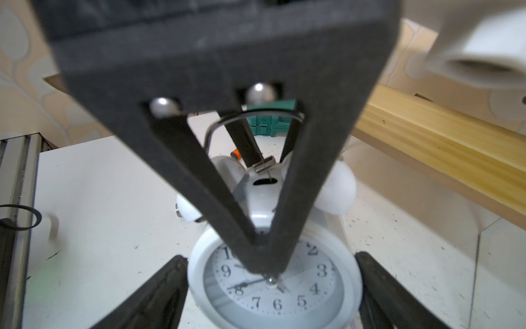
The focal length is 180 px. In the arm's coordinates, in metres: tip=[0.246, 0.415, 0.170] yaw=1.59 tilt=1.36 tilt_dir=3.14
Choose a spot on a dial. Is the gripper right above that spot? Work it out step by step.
Dial: pixel (272, 295)
Where the gripper would land: (268, 266)
Error right in the picture ~ 0.004 m
Error up in the picture ~ -0.008 m
Picture right, in the arm's axes = (cos(yaw), sin(yaw)) = (cos(1.59), sin(1.59)) = (-0.019, 1.000)
Picture up, in the arm's axes = (-sin(yaw), cos(yaw)) = (-1.000, -0.019)
Move = error right * picture right + error up * picture up = 0.004 * (-0.019, 1.000) + (-0.008) * (-1.000, -0.019) = (0.008, 0.004) m
New position = tip + move = (0.246, 0.415) + (0.008, 0.004) = (0.254, 0.419) m
Length of the move = sqrt(0.008**2 + 0.004**2) = 0.009 m
Lined up (within 0.02 m)? 0.009 < 0.02, so yes
